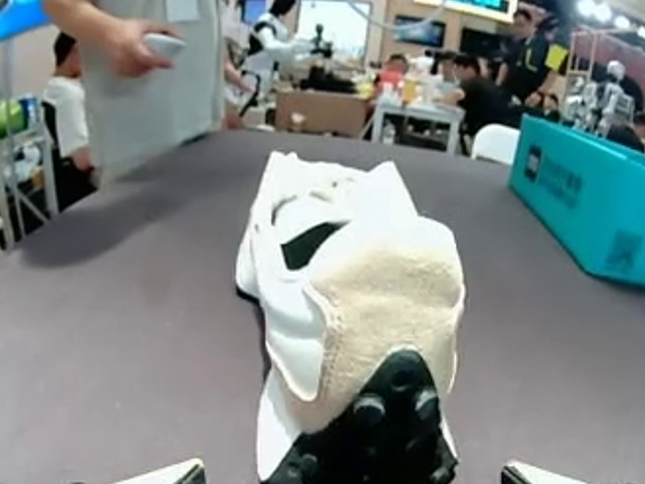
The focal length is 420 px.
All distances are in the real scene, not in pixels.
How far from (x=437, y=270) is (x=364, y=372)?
0.040m

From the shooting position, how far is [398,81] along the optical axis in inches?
114.11

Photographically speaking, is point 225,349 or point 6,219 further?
point 6,219

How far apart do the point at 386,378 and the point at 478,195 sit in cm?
57.3

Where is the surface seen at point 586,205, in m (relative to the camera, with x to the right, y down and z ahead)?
(0.310, -0.057, 0.422)

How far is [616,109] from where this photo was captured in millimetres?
3560

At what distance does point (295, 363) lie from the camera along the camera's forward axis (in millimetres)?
142

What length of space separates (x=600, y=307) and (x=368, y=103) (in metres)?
2.534

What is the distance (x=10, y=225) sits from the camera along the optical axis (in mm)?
1554

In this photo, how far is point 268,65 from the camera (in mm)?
3207

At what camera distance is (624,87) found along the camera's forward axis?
3983 millimetres

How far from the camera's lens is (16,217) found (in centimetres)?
163.2

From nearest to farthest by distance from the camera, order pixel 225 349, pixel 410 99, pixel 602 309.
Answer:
pixel 225 349 < pixel 602 309 < pixel 410 99

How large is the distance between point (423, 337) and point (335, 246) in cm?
4.0

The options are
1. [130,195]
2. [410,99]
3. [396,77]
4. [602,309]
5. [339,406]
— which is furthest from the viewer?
[396,77]

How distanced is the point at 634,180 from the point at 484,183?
373 mm

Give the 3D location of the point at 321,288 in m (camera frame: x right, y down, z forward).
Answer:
(0.000, 0.015, 0.131)

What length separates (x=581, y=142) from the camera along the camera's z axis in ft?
1.460

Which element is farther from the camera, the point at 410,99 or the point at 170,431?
the point at 410,99

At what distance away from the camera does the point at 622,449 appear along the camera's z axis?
17.8 centimetres

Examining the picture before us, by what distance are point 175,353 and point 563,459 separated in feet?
0.785

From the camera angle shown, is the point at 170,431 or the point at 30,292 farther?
the point at 30,292

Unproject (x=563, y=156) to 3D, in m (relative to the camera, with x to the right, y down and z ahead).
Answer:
(0.326, -0.132, 0.497)
